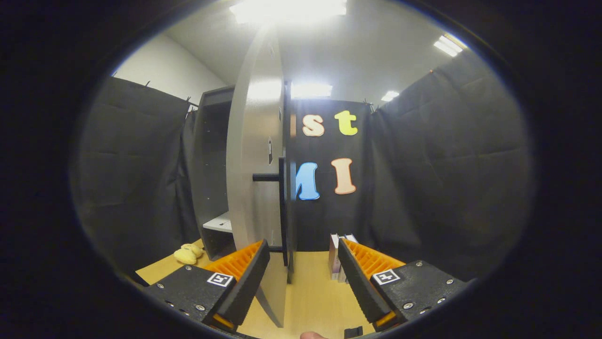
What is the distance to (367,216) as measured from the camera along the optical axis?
1.025 meters

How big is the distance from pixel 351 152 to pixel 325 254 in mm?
823

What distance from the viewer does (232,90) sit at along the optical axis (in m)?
0.508

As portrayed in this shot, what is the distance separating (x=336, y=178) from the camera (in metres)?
1.070

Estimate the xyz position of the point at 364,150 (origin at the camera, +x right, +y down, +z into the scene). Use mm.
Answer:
(481, -169, 1084)

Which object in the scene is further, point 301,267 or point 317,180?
point 317,180

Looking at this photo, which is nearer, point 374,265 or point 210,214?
point 374,265

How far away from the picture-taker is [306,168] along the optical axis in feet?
3.554

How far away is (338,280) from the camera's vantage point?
47.1 cm

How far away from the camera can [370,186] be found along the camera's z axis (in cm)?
105.1

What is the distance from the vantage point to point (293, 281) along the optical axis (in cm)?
49.2

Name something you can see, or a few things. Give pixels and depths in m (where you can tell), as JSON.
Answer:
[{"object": "dark bar handle", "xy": [281, 202]}, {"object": "pale shelf", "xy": [220, 222], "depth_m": 0.532}, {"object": "person", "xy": [313, 335]}, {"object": "wooden table", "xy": [315, 301]}, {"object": "grey cabinet", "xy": [211, 179], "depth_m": 0.609}]

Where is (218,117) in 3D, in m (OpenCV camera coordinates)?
(-0.405, -0.293, 0.622)

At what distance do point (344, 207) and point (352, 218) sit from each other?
0.116 m

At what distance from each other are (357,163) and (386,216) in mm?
505

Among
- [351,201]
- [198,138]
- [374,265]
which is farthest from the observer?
[351,201]

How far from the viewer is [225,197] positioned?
0.708m

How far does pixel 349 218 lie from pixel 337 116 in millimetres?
908
